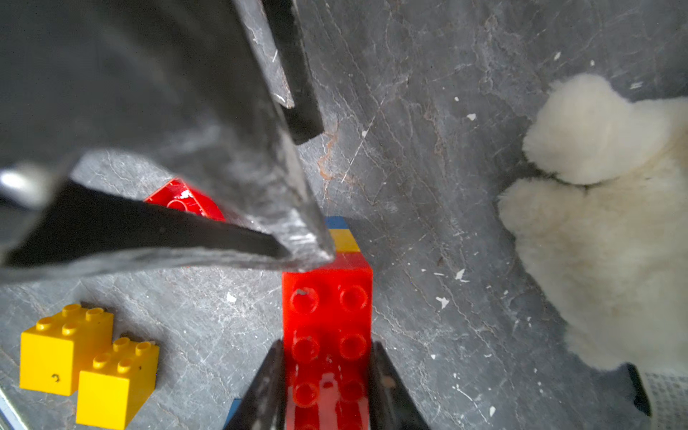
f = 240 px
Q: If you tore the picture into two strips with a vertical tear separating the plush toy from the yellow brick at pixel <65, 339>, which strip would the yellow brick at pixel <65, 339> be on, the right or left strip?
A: Left
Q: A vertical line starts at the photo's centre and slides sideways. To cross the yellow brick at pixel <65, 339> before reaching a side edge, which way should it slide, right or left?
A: Left
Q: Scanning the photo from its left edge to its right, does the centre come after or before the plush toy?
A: Before
